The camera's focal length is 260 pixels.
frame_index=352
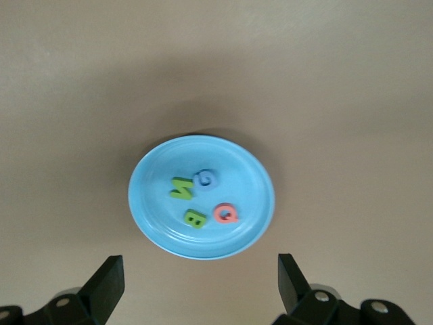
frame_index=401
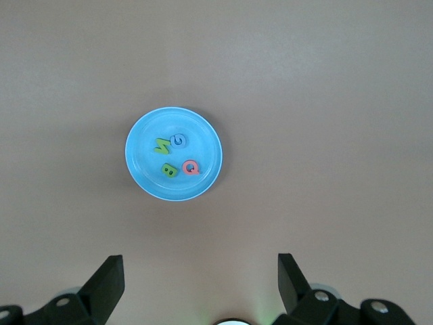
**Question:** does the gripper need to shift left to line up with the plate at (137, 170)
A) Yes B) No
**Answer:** A

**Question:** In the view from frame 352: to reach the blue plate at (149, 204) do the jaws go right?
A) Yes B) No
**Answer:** B

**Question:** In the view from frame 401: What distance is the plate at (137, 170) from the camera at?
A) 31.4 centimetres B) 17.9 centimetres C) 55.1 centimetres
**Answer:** C

